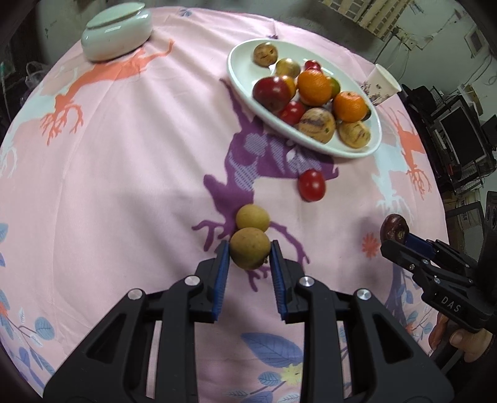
Does the red cherry tomato at pixel (311, 181) measure less than 0.05 m from side to side? Yes or no?
Yes.
How far would I have to move to get from the paper cup at pixel (380, 86) to the white plate at pixel (244, 72) in a straight line, in meters?
0.262
The white plate — depth, in meters?
0.231
